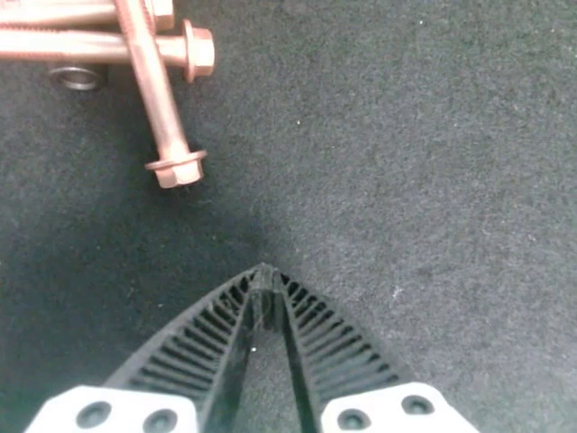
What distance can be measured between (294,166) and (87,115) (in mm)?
79

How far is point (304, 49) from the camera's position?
6.10 inches

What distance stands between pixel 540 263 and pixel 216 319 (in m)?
0.113

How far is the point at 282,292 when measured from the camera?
0.387 feet

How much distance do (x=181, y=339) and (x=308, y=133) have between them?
0.087m

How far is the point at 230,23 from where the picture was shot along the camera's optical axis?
0.156 m

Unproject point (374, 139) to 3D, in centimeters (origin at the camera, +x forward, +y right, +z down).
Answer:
(15.0, 2.8, -2.8)

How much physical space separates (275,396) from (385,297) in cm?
5.1

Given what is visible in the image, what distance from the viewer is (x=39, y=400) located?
13.8cm

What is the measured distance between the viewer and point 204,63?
143mm

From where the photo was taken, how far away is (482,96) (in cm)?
15.2

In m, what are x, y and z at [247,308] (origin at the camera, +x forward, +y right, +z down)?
(0.114, -0.014, 0.026)

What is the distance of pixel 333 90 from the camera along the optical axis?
153 millimetres

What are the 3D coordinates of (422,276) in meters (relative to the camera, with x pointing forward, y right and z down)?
(0.144, 0.044, 0.021)

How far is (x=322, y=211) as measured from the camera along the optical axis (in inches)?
5.79

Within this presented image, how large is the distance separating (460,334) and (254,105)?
4.33 inches

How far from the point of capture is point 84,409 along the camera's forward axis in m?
0.073

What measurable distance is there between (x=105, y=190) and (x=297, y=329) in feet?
0.300
